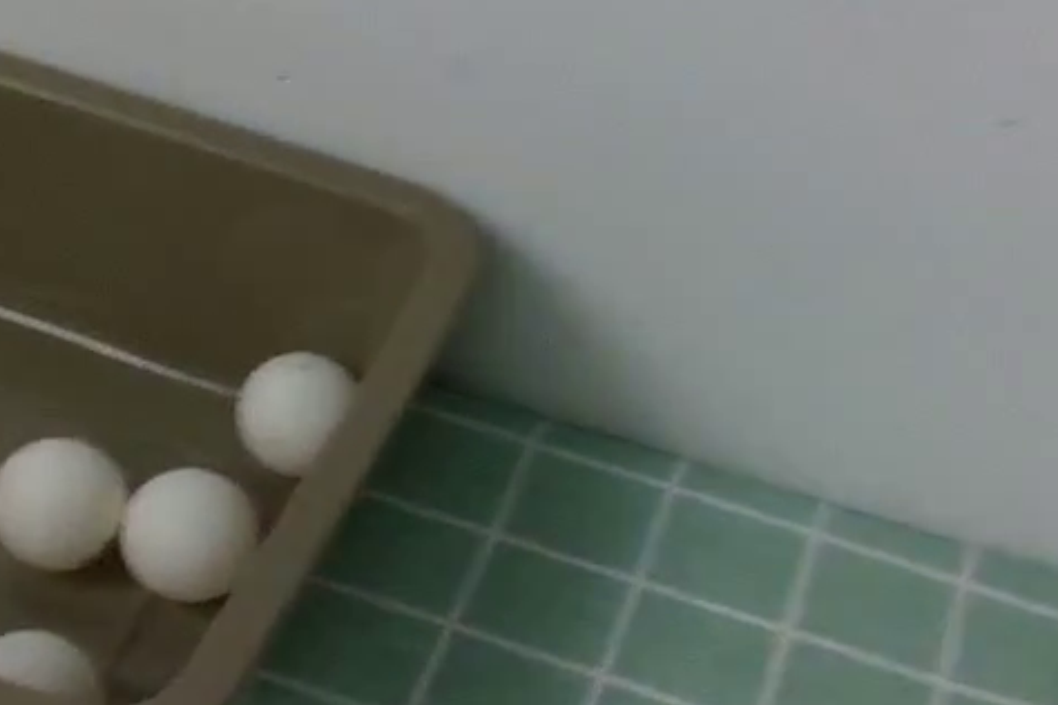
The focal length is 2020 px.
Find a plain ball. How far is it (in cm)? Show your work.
Position in the image: (59, 480)
Edges: (8, 551), (103, 456)
Apparent span = √((103 - 8)² + (551 - 456)²) = 134 px
Actual span ≈ 3.9 cm
Depth = focal length × actual span / apparent span = 2020 × 3.9 / 134 = 58.8 cm
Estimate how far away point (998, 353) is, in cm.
59.6
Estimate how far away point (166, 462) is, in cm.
64.6
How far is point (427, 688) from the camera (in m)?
0.59
